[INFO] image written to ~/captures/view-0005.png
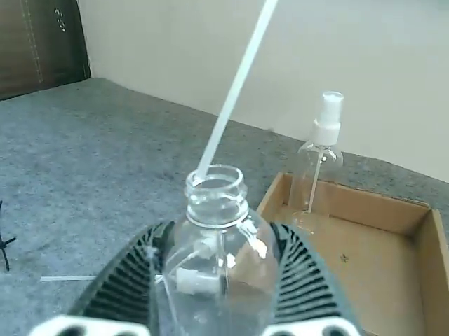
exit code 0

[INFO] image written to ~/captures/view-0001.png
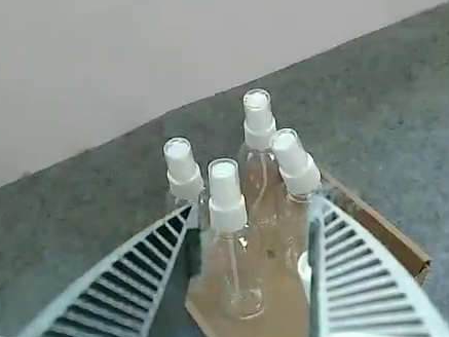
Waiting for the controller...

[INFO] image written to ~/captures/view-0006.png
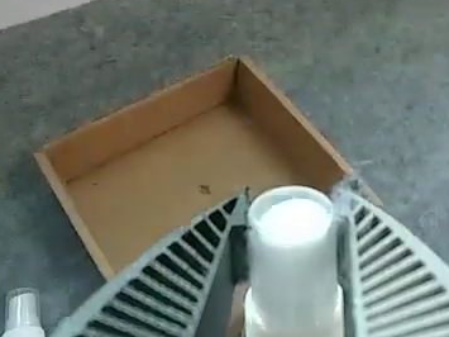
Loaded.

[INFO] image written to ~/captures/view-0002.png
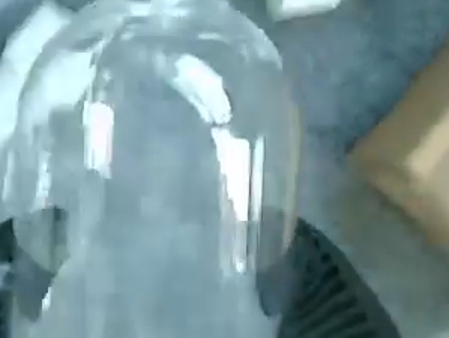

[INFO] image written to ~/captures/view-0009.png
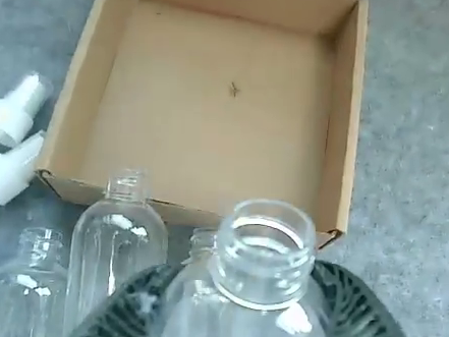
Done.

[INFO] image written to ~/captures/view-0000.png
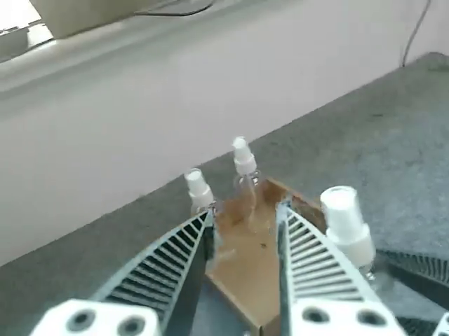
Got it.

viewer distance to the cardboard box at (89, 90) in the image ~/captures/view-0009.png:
0.262 m.
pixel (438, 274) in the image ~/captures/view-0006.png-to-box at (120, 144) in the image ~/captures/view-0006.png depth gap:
0.295 m.
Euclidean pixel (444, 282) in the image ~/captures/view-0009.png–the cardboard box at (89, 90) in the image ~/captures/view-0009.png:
0.229 m.
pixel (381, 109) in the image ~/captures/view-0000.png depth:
0.543 m.
